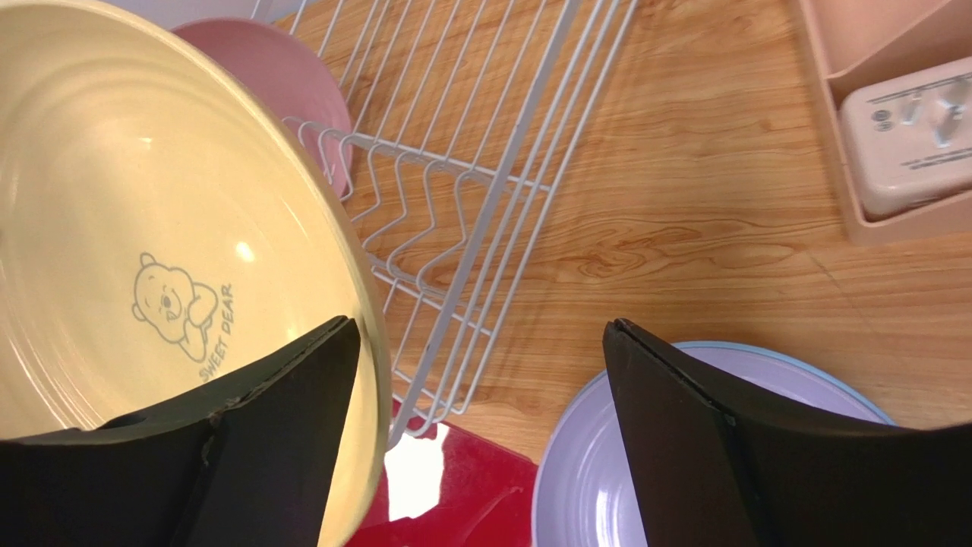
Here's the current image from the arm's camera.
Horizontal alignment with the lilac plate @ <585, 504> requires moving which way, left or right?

right

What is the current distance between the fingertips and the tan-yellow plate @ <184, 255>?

approx. 4.3in

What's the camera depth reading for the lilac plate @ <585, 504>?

approx. 11.9in

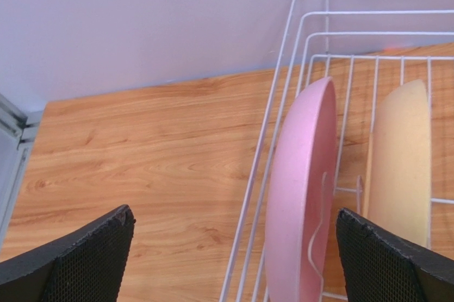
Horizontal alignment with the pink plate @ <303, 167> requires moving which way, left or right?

right

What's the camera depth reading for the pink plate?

approx. 7.6in

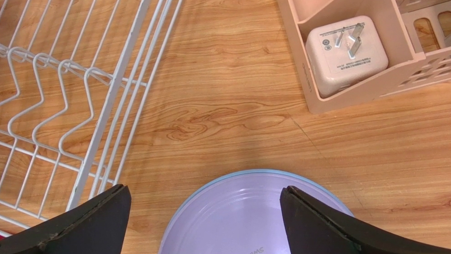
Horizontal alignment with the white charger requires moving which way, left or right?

right

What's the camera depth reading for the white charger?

approx. 10.0in

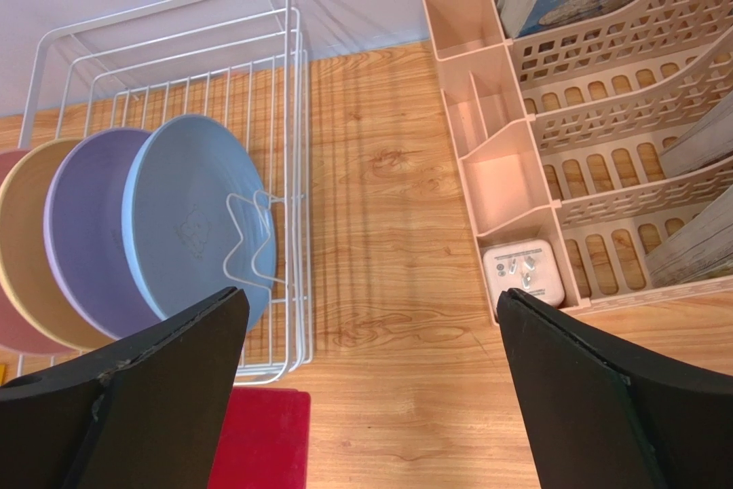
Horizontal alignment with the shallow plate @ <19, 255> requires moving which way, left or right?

left

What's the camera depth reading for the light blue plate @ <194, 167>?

approx. 14.8in

